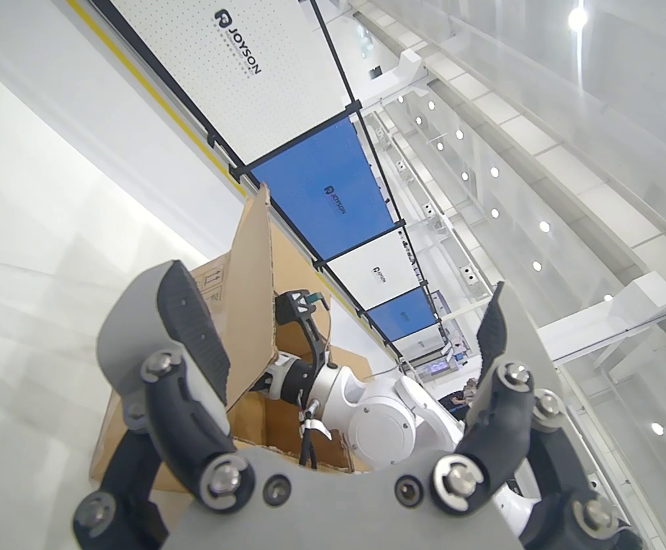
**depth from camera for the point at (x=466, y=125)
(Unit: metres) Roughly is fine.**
Depth: 6.37 metres.

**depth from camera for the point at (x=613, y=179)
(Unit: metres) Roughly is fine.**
Depth: 4.37 metres.

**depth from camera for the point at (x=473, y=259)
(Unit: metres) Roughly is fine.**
Depth: 6.89 metres.

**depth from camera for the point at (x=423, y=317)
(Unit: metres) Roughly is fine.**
Depth: 5.02 metres.

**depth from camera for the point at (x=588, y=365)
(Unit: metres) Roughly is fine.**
Depth: 5.96 metres.

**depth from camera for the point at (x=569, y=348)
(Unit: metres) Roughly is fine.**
Depth: 4.96 metres.

